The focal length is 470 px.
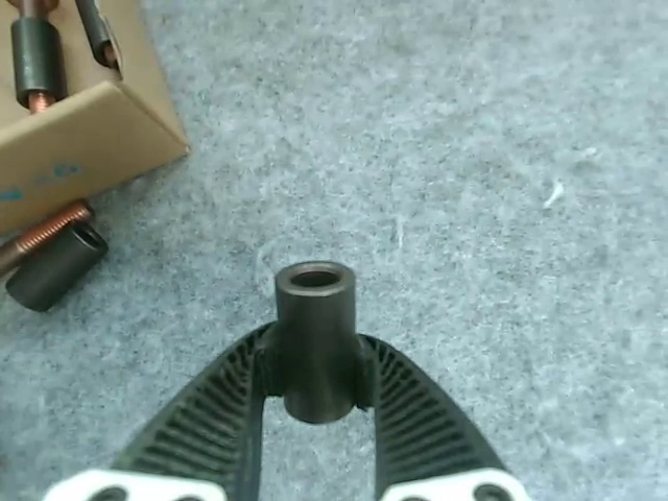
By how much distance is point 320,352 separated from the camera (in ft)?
0.349

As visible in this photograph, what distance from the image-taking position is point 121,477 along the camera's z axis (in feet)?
0.237

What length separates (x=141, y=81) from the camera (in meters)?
0.164

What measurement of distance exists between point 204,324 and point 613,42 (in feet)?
0.628

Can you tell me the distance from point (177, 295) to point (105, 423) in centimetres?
5.4

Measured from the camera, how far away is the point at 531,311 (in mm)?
168

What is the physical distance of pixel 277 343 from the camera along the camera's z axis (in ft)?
0.367

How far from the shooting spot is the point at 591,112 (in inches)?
7.01

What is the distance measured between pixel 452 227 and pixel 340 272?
3.06 inches

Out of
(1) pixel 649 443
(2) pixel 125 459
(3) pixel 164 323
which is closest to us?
(2) pixel 125 459

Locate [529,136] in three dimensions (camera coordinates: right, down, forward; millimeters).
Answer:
(69, -43, 179)

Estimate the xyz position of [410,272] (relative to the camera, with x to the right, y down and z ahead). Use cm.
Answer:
(2.4, 0.8, 17.5)

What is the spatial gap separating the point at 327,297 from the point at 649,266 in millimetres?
128

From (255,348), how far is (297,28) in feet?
0.475

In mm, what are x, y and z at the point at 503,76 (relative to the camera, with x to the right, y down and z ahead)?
(61, -68, 184)

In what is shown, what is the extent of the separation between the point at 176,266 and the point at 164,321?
2.2 cm

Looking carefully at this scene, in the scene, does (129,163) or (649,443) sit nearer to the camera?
(649,443)

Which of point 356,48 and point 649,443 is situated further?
point 356,48

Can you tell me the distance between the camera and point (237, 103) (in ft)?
0.642

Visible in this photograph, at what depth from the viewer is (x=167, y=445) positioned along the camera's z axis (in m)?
0.082

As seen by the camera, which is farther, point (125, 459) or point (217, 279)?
point (217, 279)

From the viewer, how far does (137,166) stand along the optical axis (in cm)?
18.9

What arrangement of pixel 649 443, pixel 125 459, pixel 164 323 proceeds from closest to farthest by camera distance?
pixel 125 459
pixel 649 443
pixel 164 323
